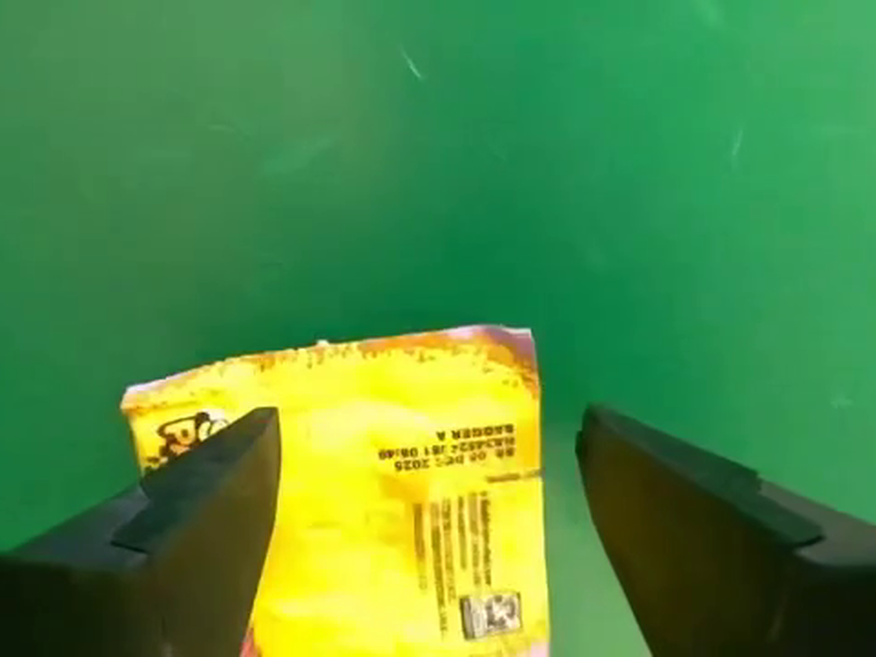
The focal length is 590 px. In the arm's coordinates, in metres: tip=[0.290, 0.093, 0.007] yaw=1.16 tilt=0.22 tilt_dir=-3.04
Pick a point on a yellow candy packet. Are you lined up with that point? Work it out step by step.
Yellow candy packet: at (371, 477)
Going straight down, the gripper lands at: (437, 427)
Gap right in the picture ≈ -0.012 m
Gap up in the picture ≈ -0.010 m
Picture right, in the arm's axes = (cos(yaw), sin(yaw)) = (cos(1.16), sin(1.16)) = (0.399, 0.917)
Picture up, in the arm's axes = (-sin(yaw), cos(yaw)) = (-0.917, 0.399)
Move = gap right × picture right + gap up × picture up = -0.012 × (0.399, 0.917) + (-0.010) × (-0.917, 0.399) = (0.004, -0.015) m
Target = tip + move = (0.290, 0.093) + (0.004, -0.015) = (0.294, 0.078) m
Distance to move = √(0.004² + (-0.015)²) = 0.016 m
Lined up (within 0.02 m)? 0.016 < 0.02, so yes
